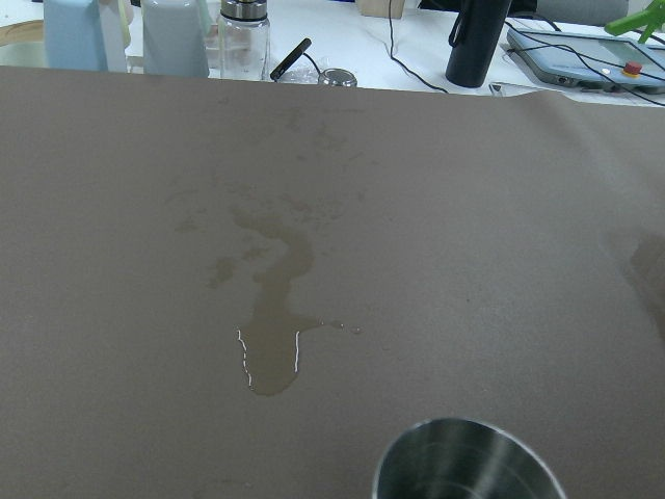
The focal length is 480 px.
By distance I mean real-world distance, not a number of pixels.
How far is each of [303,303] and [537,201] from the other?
9.62 inches

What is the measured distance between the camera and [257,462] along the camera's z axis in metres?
0.23

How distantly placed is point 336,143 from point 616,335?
277 millimetres

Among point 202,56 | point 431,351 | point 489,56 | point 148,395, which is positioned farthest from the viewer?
point 489,56

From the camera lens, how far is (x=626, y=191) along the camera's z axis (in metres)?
0.46

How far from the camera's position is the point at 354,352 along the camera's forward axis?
28.4 cm

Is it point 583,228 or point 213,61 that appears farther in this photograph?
point 213,61

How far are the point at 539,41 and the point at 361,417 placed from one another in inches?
39.25

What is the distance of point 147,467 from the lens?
22.3 centimetres

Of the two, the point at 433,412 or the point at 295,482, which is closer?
the point at 295,482

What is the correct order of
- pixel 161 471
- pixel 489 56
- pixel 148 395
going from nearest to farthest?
pixel 161 471
pixel 148 395
pixel 489 56

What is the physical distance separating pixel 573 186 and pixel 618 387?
22.2cm

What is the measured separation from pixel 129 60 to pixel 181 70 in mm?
70

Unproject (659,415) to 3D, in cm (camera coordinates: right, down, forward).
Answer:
(18.9, 9.4, 27.8)

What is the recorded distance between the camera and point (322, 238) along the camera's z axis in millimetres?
354

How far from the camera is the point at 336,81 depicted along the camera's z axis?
67.7 cm

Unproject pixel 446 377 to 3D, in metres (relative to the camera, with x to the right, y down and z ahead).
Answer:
(0.065, 0.072, 0.279)

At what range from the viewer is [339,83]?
0.68m

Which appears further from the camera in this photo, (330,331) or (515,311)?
(515,311)

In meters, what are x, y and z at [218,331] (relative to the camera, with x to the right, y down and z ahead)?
(-0.067, 0.046, 0.283)

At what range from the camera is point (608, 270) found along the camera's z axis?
368mm

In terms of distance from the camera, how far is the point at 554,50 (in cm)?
95.7

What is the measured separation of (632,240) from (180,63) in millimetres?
488
